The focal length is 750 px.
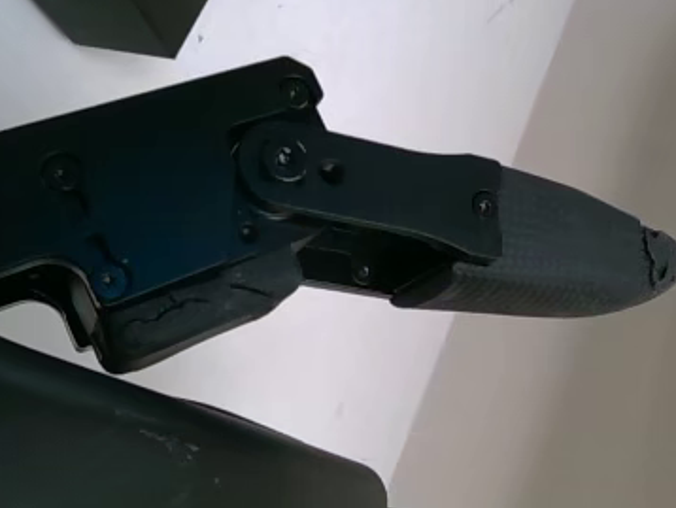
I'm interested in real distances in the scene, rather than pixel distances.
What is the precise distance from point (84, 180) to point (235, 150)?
0.018 metres

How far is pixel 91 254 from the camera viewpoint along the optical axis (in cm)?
8.2

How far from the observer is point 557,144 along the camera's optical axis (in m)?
1.022

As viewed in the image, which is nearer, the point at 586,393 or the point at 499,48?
the point at 499,48

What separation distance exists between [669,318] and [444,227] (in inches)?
37.02

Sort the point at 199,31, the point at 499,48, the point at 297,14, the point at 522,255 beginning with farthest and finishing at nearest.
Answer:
the point at 499,48 → the point at 297,14 → the point at 199,31 → the point at 522,255

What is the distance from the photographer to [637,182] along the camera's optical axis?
1053mm

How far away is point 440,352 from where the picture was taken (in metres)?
0.782

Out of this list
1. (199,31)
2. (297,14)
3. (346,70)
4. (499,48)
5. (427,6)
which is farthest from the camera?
(499,48)

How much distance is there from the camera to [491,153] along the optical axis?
28.74 inches

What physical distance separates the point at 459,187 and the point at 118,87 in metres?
0.192

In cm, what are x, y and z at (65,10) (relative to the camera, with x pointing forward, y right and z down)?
(21.5, -7.8, -7.0)

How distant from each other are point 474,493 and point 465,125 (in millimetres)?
398

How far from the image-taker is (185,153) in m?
0.088

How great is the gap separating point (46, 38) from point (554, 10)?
2.261 feet

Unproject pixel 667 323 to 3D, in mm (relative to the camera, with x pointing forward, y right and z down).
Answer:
(935, 417, 89)

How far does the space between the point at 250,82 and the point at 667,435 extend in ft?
2.937

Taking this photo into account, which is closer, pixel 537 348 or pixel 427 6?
pixel 427 6

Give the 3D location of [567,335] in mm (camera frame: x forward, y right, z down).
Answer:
(891, 276, 98)

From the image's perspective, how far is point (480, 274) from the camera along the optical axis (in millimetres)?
100

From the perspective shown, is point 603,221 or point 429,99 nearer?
point 603,221

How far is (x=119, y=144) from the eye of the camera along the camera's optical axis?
0.281ft

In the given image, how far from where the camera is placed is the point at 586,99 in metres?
1.049
